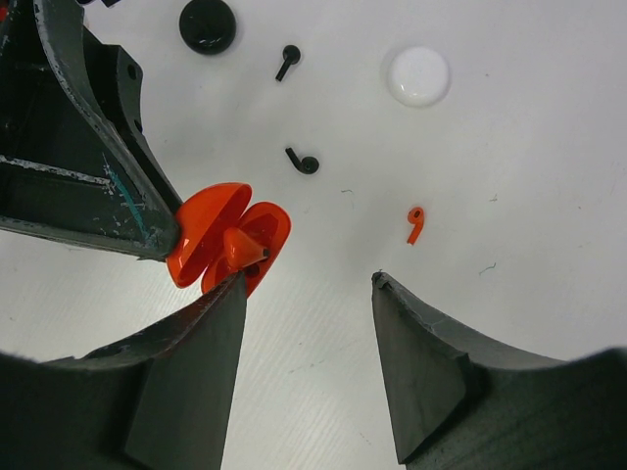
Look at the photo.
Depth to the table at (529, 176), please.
About 32.3 cm from the camera.
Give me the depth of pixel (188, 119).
It's 33.9 cm away.
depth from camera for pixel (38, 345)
The camera is 33.9 cm from pixel (38, 345).
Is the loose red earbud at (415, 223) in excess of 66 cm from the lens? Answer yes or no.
No.
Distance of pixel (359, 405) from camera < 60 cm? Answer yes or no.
Yes.
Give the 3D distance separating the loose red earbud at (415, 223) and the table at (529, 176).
Somewhere around 10.6 cm.
